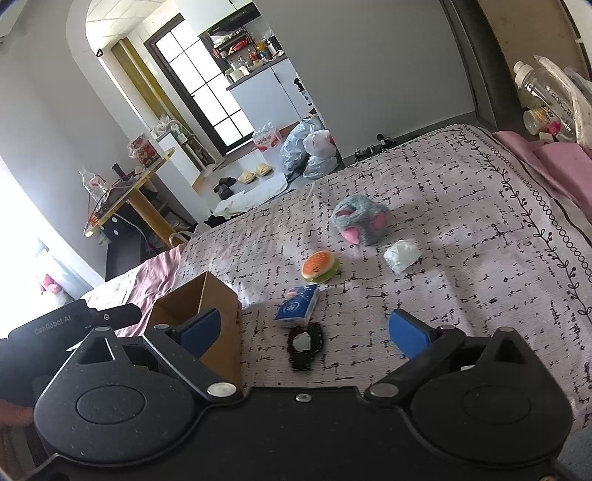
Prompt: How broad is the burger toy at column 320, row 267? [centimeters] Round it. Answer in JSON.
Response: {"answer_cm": 6}

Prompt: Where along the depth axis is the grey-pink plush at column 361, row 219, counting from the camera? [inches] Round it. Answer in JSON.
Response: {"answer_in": 16}

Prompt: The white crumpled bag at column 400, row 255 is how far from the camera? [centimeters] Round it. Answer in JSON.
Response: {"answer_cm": 36}

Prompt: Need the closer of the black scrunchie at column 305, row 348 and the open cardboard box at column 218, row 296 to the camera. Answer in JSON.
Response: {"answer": "black scrunchie"}

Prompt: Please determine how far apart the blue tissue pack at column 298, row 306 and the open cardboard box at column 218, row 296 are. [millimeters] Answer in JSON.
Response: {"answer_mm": 135}

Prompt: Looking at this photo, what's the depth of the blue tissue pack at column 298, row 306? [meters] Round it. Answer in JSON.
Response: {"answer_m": 0.38}

